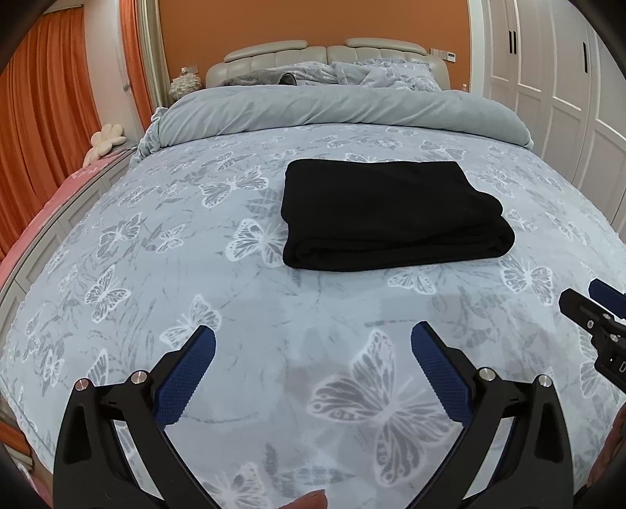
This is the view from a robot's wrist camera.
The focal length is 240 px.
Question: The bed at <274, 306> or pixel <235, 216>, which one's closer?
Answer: Closer: the bed at <274, 306>

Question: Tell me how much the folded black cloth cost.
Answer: Can't tell from the photo.

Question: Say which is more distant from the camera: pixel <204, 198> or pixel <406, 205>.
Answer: Pixel <204, 198> is the more distant one.

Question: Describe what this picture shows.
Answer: A folded black cloth lies on a bed with pale butterfly-patterned bedding, seen past black gripper fingers with blue pads, in a room with an orange wall and orange curtains.

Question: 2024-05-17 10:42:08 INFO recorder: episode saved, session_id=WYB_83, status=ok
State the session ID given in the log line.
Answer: The session ID is WYB_83.

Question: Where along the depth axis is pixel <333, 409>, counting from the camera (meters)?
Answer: Roughly 0.165 meters.

